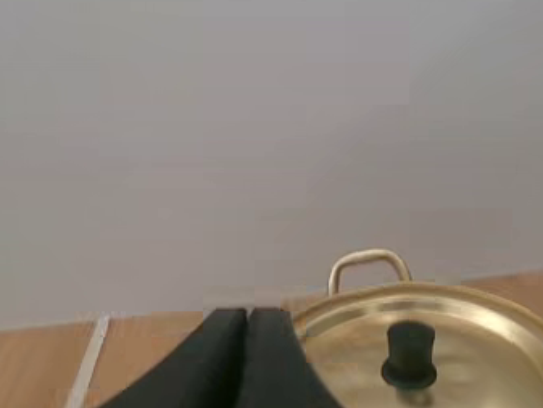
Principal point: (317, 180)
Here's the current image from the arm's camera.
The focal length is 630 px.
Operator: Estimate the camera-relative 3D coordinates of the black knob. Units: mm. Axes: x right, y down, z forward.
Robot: (43, 90, 300)
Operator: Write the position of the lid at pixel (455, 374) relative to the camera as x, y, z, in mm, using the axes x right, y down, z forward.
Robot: (68, 96, 308)
